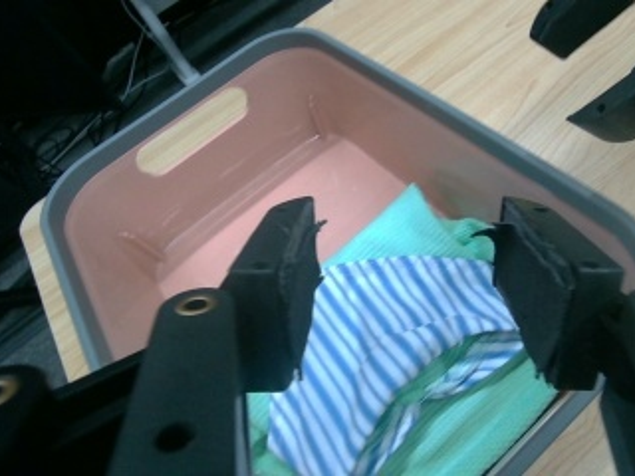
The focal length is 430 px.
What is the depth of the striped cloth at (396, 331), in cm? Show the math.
True size ≈ 13.7 cm
Endpoints: (271, 437), (479, 262)
Size in pixels = sqrt((479 - 271)^2 + (437 - 262)^2) = 272 px
Depth = focal length * true size / size in pixels = 430 * 13.7 / 272 = 21.7 cm
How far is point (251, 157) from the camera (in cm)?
31.6
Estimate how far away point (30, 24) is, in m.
1.155
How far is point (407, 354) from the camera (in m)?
0.196
